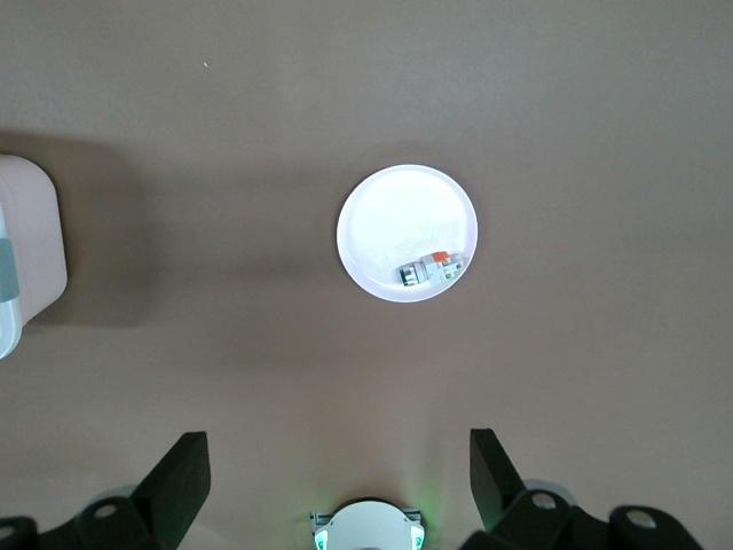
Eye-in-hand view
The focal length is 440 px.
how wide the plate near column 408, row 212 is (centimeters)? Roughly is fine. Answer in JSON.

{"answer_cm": 19}

